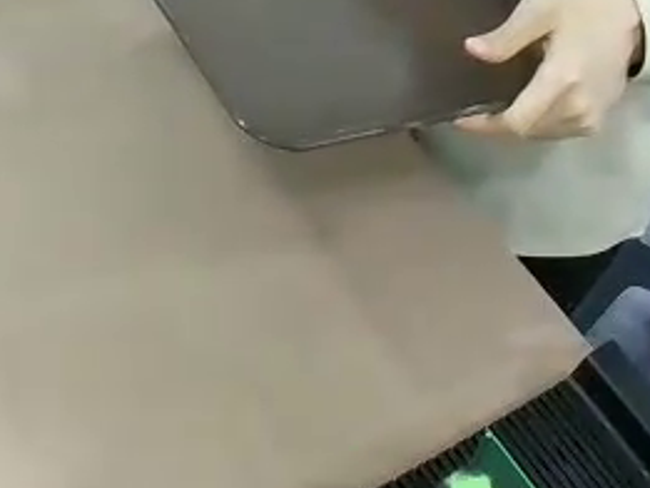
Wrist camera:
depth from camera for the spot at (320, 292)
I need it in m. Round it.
0.66 meters
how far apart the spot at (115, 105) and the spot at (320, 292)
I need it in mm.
258 millimeters
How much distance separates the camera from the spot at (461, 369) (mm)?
639 millimeters
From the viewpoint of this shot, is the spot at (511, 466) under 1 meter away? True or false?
True
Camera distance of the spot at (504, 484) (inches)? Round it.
20 inches
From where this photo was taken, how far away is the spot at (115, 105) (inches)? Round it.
30 inches
